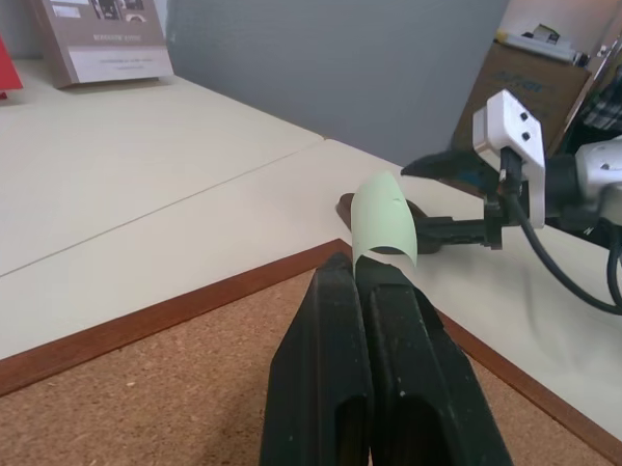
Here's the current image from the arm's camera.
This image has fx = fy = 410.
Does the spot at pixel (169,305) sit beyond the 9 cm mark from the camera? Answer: yes
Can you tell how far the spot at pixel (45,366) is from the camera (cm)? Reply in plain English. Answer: The z-distance from the camera to the spot at pixel (45,366) is 18.4 cm.
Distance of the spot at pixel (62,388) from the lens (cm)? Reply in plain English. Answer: The spot at pixel (62,388) sits 17.7 cm from the camera.
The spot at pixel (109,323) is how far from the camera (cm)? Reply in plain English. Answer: From the viewpoint of this photo, the spot at pixel (109,323) is 21.1 cm away.
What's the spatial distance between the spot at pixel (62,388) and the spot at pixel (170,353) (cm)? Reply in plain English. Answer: A straight line from the spot at pixel (62,388) to the spot at pixel (170,353) would be 4.7 cm long.
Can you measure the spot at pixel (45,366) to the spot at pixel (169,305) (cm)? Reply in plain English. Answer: The segment joining the spot at pixel (45,366) and the spot at pixel (169,305) has a length of 6.5 cm.
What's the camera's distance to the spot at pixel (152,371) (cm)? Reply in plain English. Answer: The spot at pixel (152,371) appears at a camera distance of 19.3 cm.
